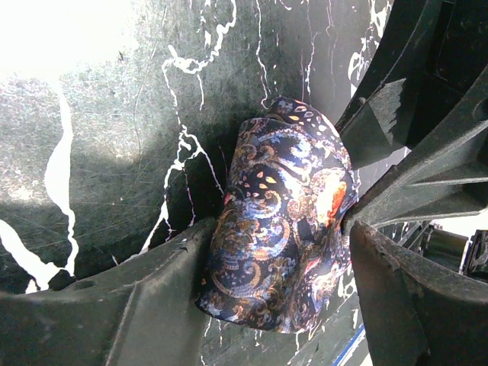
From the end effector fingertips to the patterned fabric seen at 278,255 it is 1.4 inches.
